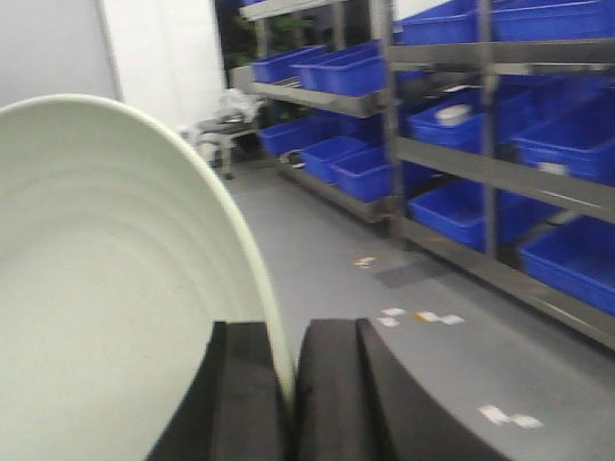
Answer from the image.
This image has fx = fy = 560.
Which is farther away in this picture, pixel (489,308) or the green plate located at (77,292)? Pixel (489,308)
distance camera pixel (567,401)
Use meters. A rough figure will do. 1.6 metres
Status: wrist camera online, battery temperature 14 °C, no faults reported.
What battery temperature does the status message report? 14 °C
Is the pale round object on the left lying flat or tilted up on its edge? Tilted up on its edge
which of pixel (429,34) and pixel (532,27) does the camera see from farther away Pixel (429,34)
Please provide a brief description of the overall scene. A large, pale green, round object resembling a plate fills the left foreground, next to dark gripper fingers at the bottom of the view. Behind it is a grey floor with a few small objects scattered on it. Metal shelving holding blue bins extends along the right side and into the blurred background.
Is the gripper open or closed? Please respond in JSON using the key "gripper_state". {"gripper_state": "closed"}
